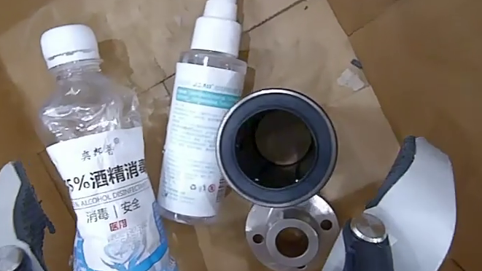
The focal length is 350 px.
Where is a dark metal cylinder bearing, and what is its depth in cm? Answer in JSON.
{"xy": [276, 151], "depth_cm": 21.7}
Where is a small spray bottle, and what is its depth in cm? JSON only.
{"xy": [211, 71], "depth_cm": 19.5}
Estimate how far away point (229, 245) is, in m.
0.240
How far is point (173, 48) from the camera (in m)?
0.231
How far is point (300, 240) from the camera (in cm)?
21.7
